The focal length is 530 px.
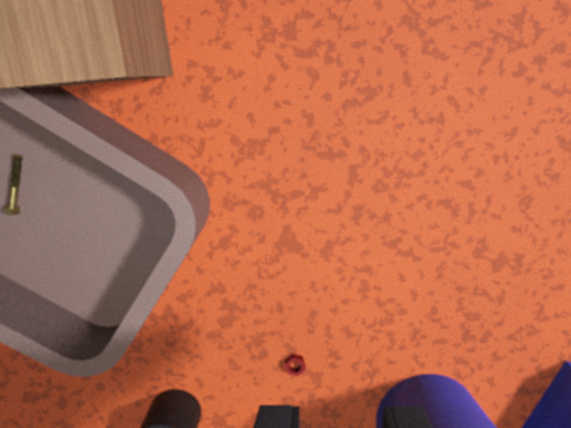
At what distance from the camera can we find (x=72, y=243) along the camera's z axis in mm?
261

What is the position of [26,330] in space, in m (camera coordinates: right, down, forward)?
(-0.113, 0.051, 0.242)

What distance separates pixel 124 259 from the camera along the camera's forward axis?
0.26 metres

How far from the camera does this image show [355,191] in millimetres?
252

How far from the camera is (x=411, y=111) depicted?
242 millimetres

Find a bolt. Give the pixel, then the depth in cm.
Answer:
(14, 187), 25.0 cm

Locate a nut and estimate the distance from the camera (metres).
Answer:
(291,369), 0.275 metres

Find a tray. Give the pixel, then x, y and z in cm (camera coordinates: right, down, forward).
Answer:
(63, 223), at (-10.3, 0.5, 25.9)

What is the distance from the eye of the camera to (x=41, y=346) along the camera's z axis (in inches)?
9.40

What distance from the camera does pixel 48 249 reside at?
0.861 ft

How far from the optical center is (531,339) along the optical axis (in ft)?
0.88

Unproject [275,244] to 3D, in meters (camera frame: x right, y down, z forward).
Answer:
(-0.005, 0.015, 0.261)

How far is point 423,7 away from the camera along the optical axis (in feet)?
0.76
